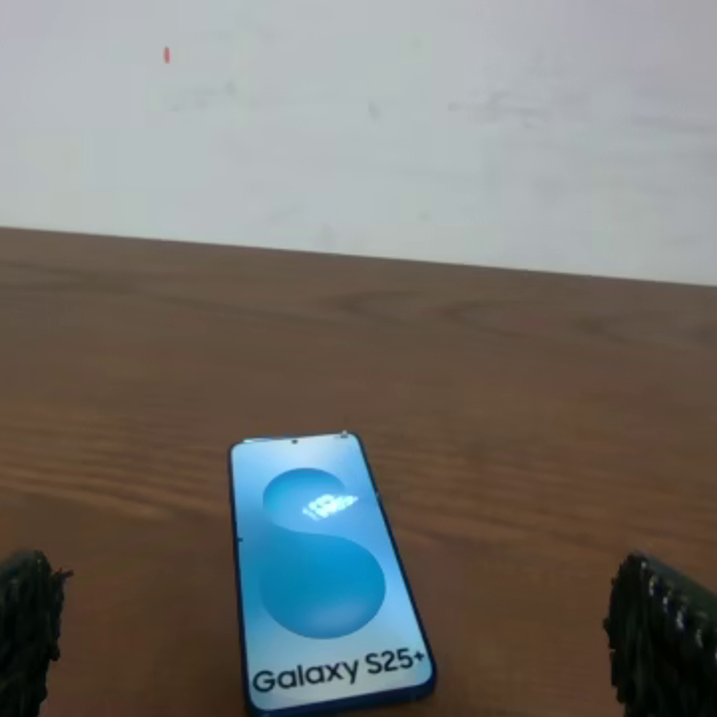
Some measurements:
Query: How far laterally do the gripper fingers have to travel to be aligned with the phone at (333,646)? In inches, please. Leave out the unit. Use signs: + is right.
Result: -0.1
Query: how far ahead of the gripper tips is the phone along its axis
In inches, please. Leave out the unit.
Result: 4.4
Query: In the picture from the camera on the wrist, what's the up/down difference between the phone and the gripper's direction line? In inches, please. Leave out the unit. Positive means down.
Result: +5.8
